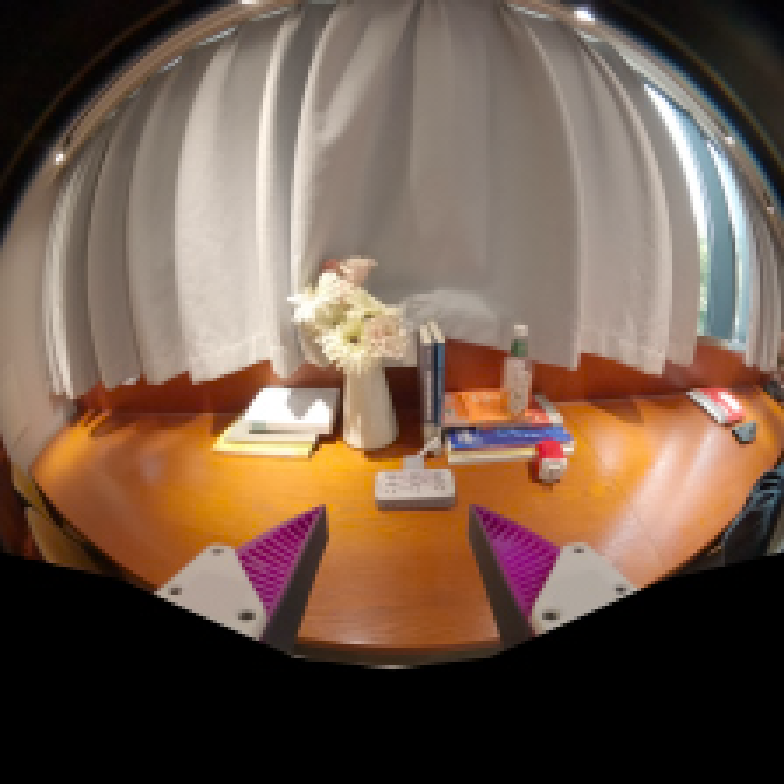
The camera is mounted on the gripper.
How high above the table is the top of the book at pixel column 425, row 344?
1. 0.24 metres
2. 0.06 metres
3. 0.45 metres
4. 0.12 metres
1

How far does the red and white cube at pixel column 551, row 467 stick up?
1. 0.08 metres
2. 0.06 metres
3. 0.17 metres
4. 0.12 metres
2

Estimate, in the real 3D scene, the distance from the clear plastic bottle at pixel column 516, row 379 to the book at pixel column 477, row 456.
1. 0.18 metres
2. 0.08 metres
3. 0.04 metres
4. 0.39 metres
1

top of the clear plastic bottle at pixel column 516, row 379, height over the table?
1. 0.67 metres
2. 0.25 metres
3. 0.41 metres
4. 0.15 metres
2

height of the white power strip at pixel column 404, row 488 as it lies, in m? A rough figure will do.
0.03 metres

